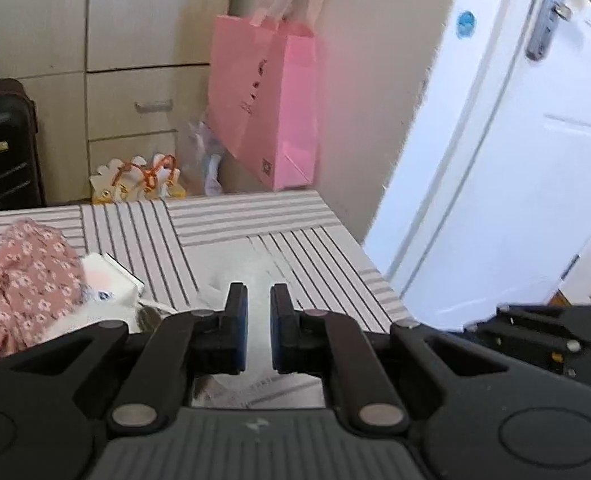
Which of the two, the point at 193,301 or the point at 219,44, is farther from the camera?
the point at 219,44

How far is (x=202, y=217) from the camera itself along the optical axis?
0.338 m

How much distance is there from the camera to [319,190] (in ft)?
2.371

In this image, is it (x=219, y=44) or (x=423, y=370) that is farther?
(x=219, y=44)

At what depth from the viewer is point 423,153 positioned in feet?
1.804

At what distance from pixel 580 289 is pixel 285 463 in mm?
1526

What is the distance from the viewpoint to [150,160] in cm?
109.0

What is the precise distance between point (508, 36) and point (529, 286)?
2.826 ft

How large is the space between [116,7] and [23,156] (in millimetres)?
390

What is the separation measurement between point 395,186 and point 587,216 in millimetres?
795

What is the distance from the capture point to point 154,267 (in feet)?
0.937

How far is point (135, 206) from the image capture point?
32.6 cm

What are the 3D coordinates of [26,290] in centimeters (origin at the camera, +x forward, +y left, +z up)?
(18.2, 13.5, -2.9)

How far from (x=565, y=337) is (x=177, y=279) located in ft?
0.811

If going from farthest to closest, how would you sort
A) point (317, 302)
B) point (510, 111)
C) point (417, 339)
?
point (510, 111), point (317, 302), point (417, 339)

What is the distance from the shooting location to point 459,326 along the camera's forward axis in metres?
1.060

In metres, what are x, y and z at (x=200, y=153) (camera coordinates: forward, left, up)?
(1.015, 0.236, 0.216)

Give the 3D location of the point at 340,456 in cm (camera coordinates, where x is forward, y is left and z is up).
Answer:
(5.2, -0.7, -3.0)

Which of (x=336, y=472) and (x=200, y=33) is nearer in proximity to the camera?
(x=336, y=472)

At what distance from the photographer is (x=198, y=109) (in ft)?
3.494

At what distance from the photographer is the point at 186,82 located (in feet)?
3.253

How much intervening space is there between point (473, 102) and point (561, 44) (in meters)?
0.206

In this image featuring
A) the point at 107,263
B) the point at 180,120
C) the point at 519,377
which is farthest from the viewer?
the point at 180,120
